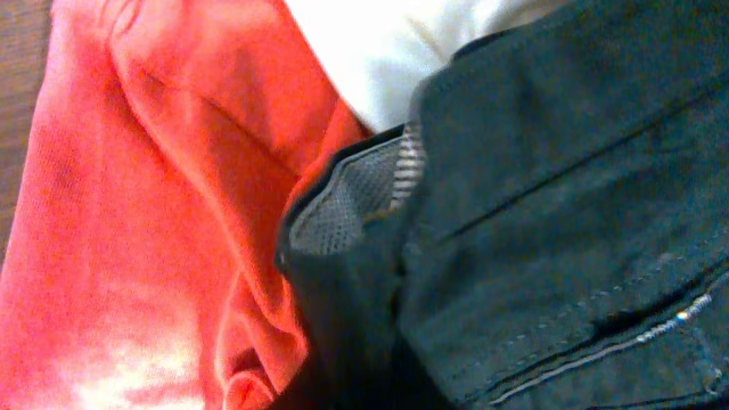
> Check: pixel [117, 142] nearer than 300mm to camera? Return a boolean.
true
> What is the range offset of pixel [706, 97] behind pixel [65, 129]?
about 28mm
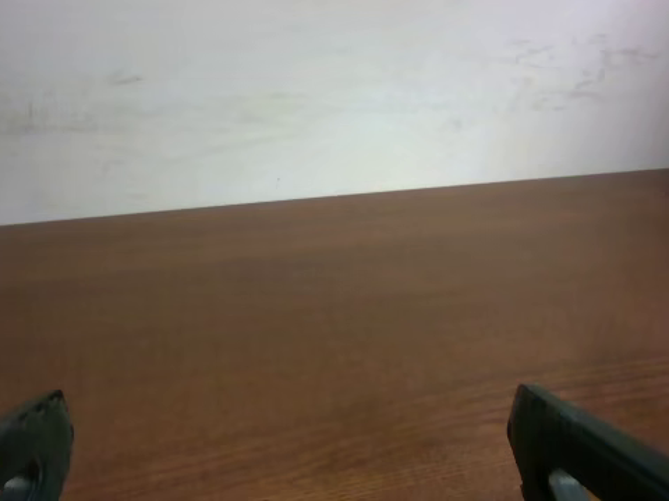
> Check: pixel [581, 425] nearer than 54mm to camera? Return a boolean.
false
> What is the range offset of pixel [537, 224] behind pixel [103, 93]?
about 108mm
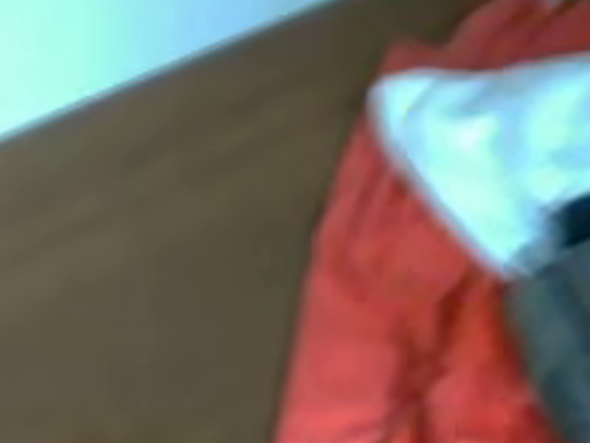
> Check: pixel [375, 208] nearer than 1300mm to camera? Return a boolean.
true
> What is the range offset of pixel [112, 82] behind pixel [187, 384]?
about 151mm
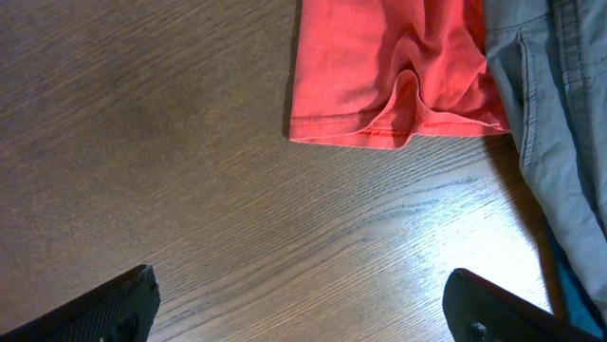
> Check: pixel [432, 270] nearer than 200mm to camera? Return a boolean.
false
